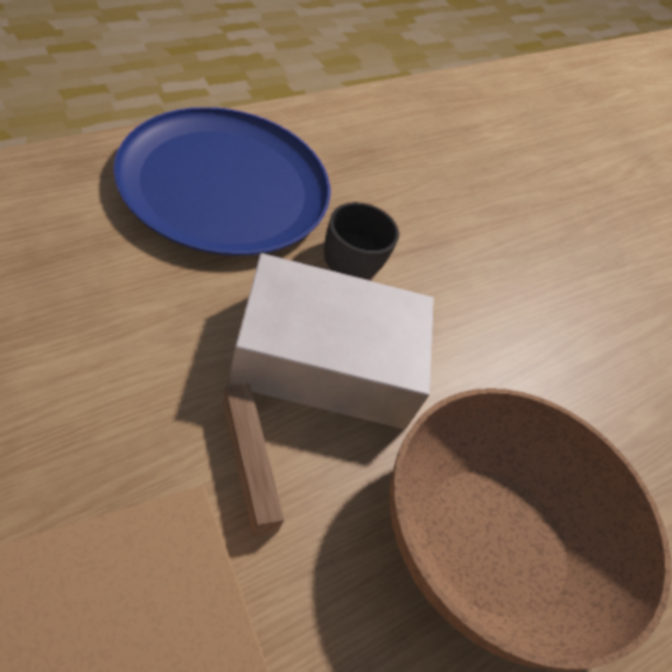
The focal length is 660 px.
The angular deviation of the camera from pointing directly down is 40°.
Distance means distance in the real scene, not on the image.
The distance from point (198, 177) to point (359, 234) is 13 centimeters.
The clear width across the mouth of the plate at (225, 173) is 15 centimeters.
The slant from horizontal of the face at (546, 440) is 58°.
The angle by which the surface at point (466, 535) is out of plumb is 90°.
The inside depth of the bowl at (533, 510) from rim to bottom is 4 centimeters.
